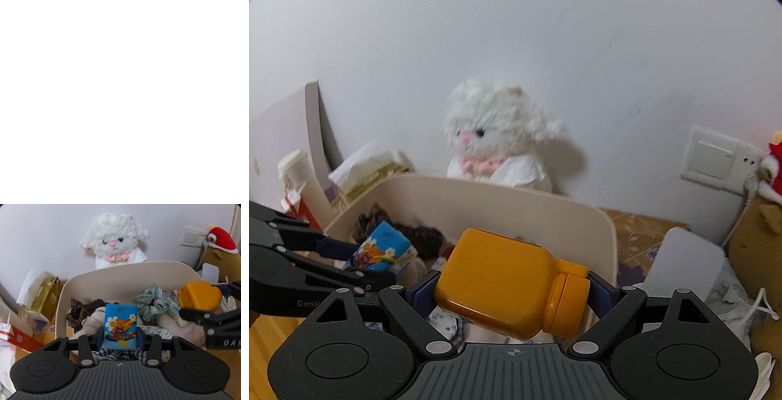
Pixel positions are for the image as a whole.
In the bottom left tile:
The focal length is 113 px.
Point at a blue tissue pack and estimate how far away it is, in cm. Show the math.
Position in the image: (120, 324)
Endpoints: (119, 349), (120, 304)
Size in the image = √((120 − 119)² + (349 − 304)²) = 45 px
True size ≈ 6.1 cm
Distance = focal length × true size ÷ size in the image = 113 × 6.1 ÷ 45 = 15.3 cm
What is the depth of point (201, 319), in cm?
10.5
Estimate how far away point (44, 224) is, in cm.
20.5
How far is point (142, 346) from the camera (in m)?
0.100
